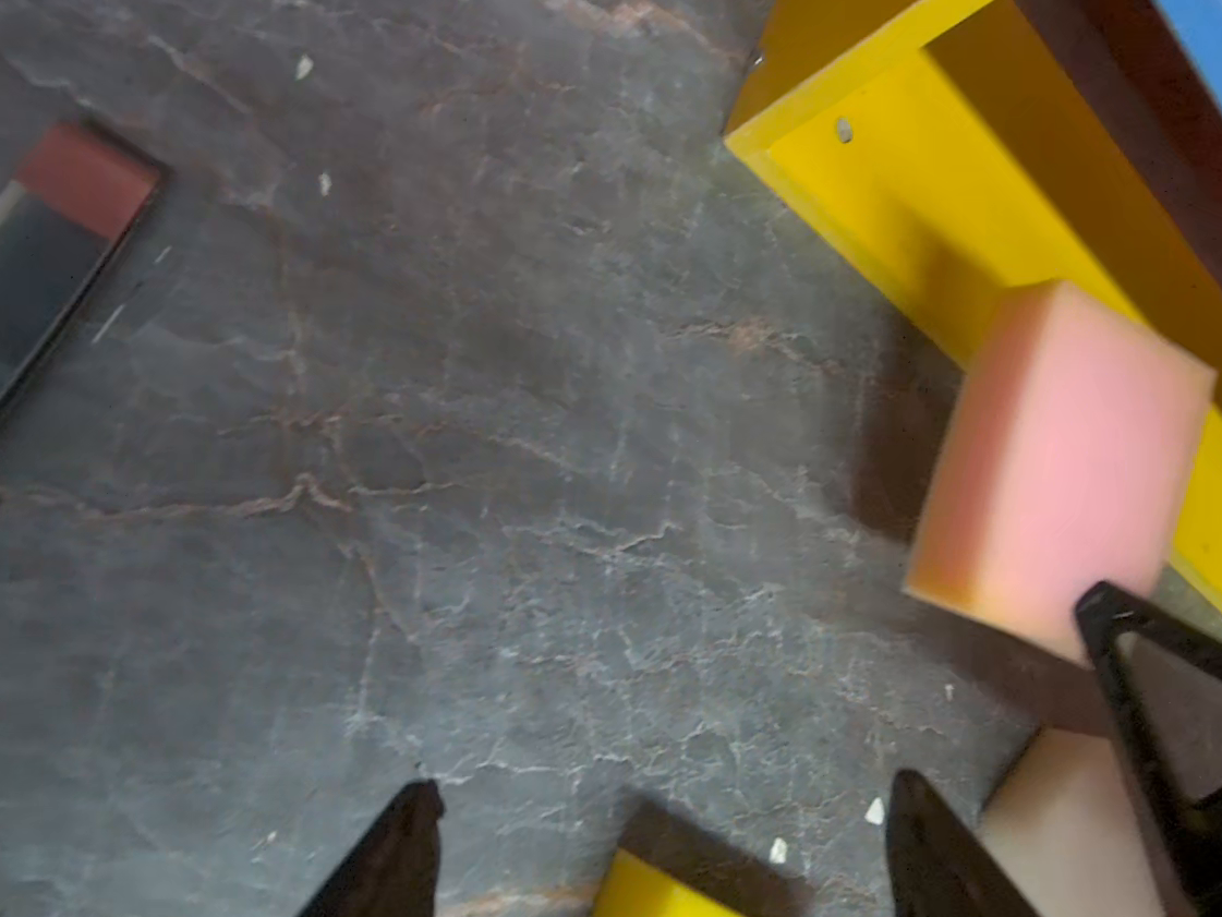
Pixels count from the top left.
### hey, quick one: which side does the pink sponge need to scoot toward to be centred horizontally in the picture?
A. left
B. right
A

### Considering the gripper fingers open to 5.8cm, is the pink sponge too wide to fit between them?
A. No
B. Yes
B

